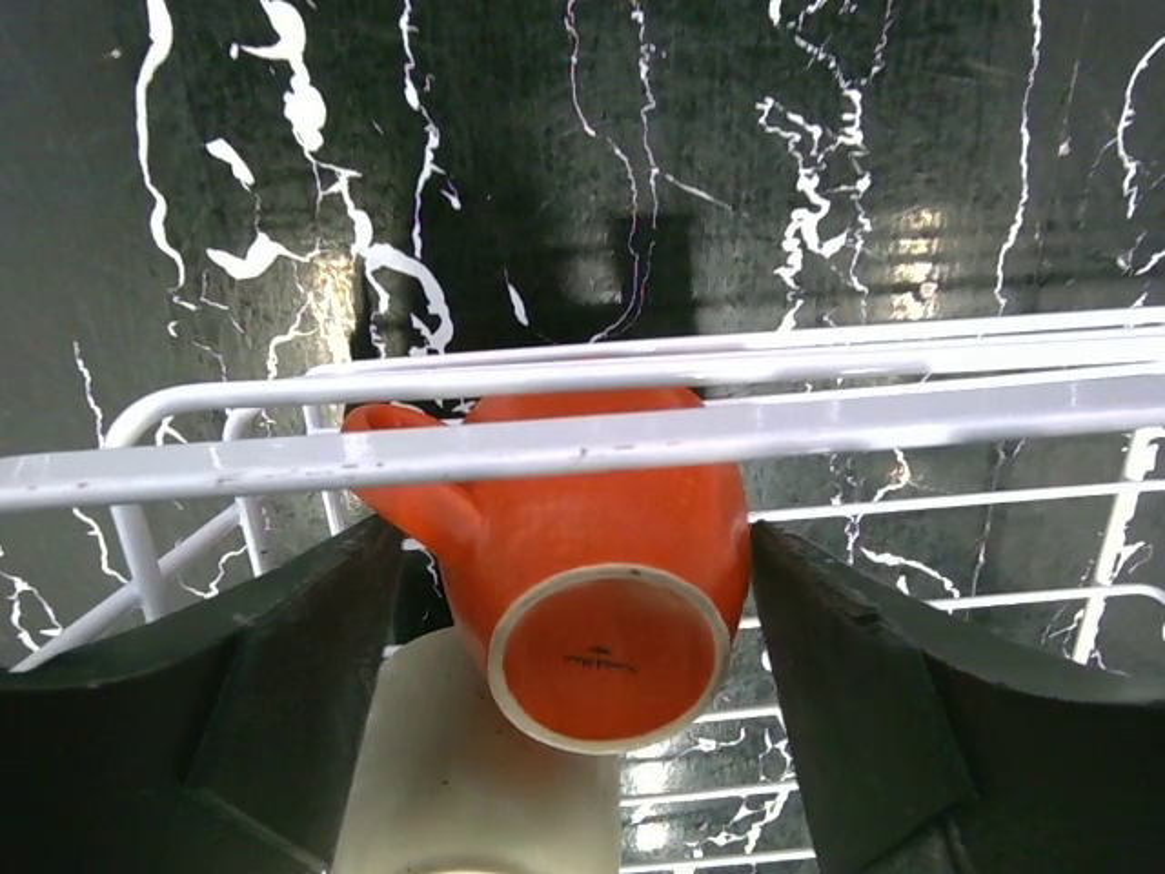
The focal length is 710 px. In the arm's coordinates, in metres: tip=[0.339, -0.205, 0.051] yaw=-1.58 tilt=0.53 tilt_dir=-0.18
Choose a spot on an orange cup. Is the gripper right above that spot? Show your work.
Orange cup: at (601, 583)
Spot straight below the gripper: (576, 535)
Error right in the image ≈ 0.000 m
Error up in the image ≈ 0.016 m (as if seen from straight overhead; perspective puts the point's pixel below the landing spot)
Image right, in the arm's axes = (cos(yaw), sin(yaw)) = (cos(-1.58), sin(-1.58)) = (-0.009, -1.000)
Image up, in the arm's axes = (-sin(yaw), cos(yaw)) = (1.000, -0.009)
Move = error right × image right + error up × image up = 0.000 × (-0.009, -1.000) + 0.016 × (1.000, -0.009) = (0.016, 0.000) m
Goal = tip + move = (0.339, -0.205) + (0.016, 0.000) = (0.355, -0.205) m
Distance to move = √(0.016² + 0.000²) = 0.016 m
Lined up (within 0.02 m)? 0.016 < 0.02, so yes
